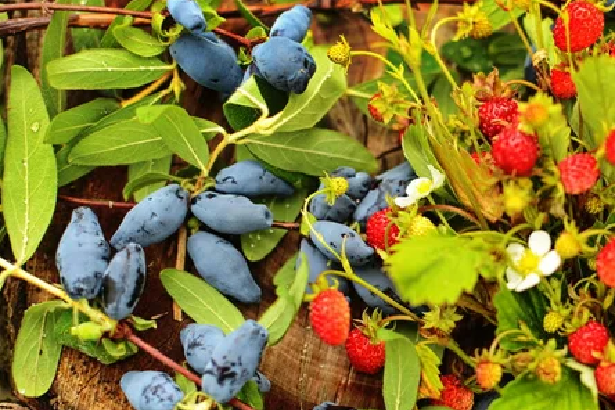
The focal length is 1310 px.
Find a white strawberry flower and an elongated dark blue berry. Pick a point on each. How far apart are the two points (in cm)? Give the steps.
White strawberry flower: pixel (531, 262), depth ≈ 26.7 cm
Elongated dark blue berry: pixel (82, 255), depth ≈ 28.5 cm
Difference across the image ≈ 9.6 cm
Depth difference = 28.5 - 26.7 = 1.8 cm
Distance = √(difference across the image² + depth difference²) = √(9.6² + 1.8²) = 9.8 cm
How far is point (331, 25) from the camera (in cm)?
35.5
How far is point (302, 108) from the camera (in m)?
0.311
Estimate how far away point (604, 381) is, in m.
0.264
